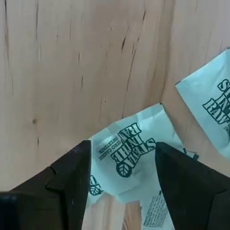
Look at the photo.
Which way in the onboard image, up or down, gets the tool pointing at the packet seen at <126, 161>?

down

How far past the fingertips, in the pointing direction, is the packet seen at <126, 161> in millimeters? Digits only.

9

